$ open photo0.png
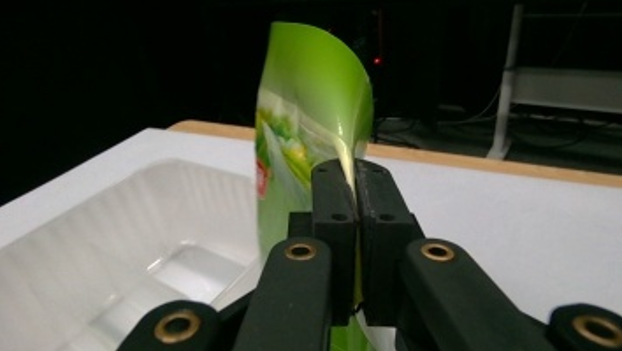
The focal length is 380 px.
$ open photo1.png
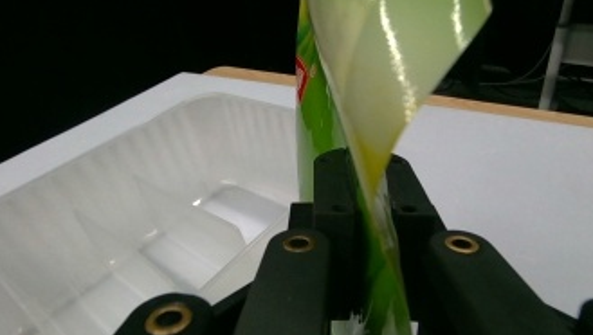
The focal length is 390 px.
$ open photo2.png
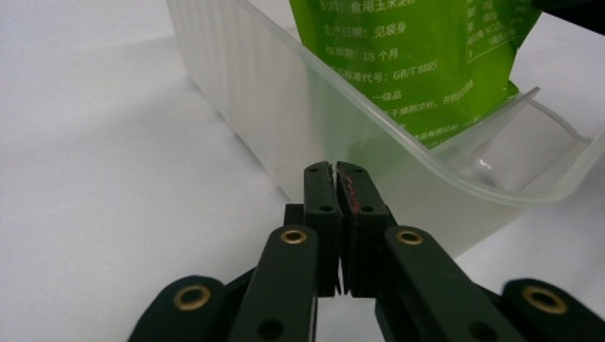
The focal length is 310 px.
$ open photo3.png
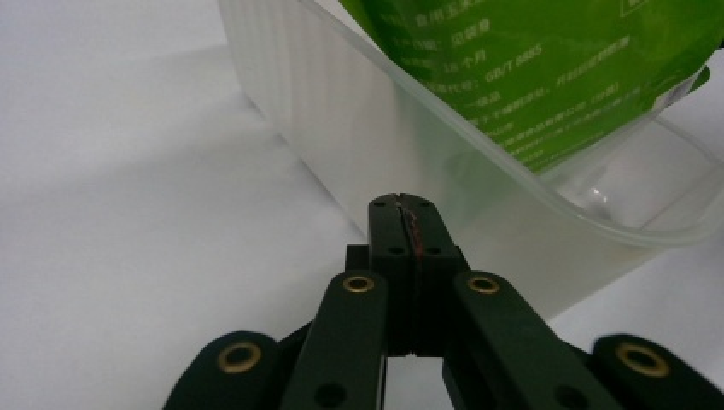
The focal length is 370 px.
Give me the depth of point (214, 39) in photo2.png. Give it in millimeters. 160
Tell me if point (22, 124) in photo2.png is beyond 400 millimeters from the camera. nope
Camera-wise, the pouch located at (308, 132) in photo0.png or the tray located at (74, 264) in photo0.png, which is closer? pouch
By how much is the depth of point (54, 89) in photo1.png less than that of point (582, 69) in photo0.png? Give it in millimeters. 259
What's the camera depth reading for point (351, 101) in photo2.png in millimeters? 82
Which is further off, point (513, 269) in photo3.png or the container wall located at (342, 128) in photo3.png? container wall located at (342, 128) in photo3.png
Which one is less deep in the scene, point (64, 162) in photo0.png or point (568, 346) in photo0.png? point (568, 346) in photo0.png
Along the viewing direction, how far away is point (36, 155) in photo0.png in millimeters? 1053
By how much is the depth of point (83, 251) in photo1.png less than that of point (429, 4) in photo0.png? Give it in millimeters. 708
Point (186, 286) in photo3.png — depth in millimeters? 152
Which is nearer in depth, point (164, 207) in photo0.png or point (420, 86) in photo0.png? point (164, 207) in photo0.png
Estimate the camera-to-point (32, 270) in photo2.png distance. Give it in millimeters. 133
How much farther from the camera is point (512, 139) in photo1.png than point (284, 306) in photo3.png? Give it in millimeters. 213
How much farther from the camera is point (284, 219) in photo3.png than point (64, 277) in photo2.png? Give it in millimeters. 45
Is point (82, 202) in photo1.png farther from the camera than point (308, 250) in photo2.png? yep
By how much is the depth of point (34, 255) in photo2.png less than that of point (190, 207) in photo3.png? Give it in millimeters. 39
